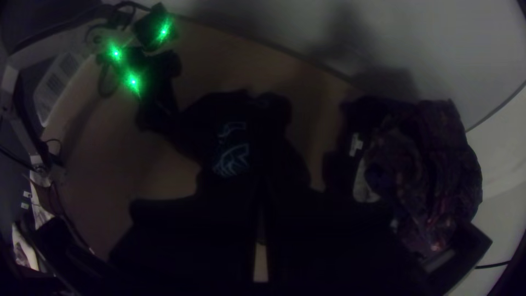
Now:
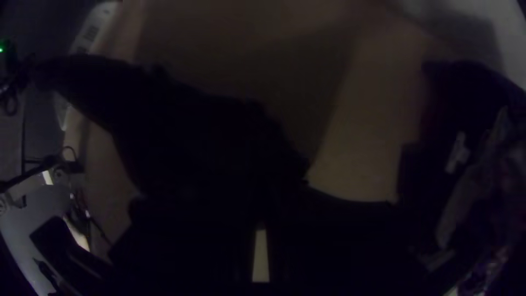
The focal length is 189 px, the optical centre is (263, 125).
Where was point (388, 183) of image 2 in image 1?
[316, 175]
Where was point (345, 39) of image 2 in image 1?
[288, 91]
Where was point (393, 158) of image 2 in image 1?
[318, 160]
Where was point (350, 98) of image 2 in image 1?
[289, 125]
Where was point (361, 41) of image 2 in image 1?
[298, 92]
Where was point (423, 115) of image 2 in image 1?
[339, 135]
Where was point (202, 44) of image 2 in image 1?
[196, 83]
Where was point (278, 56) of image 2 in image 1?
[246, 98]
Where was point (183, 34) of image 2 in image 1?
[181, 73]
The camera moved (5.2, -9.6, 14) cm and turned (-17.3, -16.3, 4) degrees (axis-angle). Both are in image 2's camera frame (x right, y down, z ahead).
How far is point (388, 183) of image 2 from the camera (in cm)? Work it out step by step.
Same point in image 1: (316, 175)
Lens distortion: too large to triangulate
Depth by eye ≈ 20.6 cm
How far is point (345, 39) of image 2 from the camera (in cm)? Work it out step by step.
Same point in image 1: (288, 91)
Lens distortion: too large to triangulate
Depth by eye ≈ 24.8 cm
